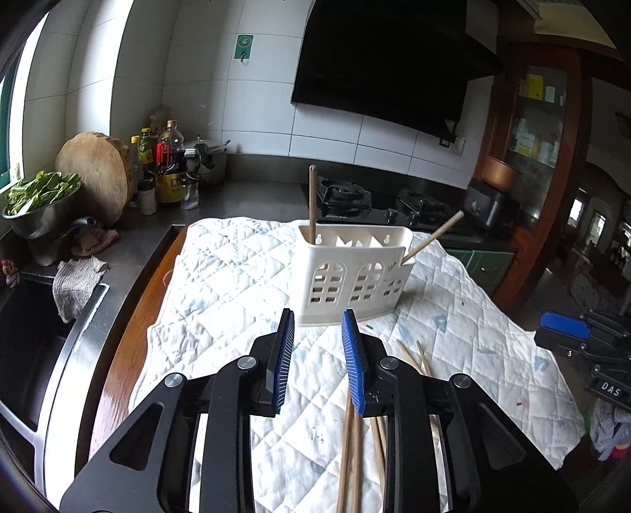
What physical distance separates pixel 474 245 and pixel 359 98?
82.7 centimetres

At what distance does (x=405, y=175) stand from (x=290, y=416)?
1274 mm

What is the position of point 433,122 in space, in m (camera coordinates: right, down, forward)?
(0.602, -0.689, 1.031)

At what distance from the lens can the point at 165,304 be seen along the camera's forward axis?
345 millimetres

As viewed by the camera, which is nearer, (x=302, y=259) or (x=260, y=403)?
(x=260, y=403)

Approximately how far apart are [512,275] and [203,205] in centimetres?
152.8

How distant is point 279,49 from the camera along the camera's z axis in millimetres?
788

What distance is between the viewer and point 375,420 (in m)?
0.24

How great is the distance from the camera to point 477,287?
53.1 cm

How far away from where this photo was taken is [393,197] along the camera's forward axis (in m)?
1.21

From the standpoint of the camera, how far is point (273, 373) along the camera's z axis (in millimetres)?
73

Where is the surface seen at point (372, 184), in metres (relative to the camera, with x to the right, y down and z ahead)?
(0.286, -0.369, 1.218)

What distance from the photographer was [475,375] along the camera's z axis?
0.30 meters

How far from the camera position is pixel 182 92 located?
80.1 centimetres

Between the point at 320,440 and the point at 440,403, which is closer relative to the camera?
the point at 440,403

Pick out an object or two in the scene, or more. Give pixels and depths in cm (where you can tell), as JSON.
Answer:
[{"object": "round chopping board", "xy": [94, 173]}, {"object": "pot", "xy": [205, 161], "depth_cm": 73.0}, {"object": "gas stove", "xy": [378, 201], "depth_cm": 109.7}, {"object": "white quilted cloth", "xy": [221, 284], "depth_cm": 41.3}, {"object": "cream utensil holder", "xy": [350, 276], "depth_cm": 33.1}, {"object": "sink", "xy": [23, 339]}]

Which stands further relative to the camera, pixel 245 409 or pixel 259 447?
pixel 259 447

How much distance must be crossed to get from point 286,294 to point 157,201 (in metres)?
0.62
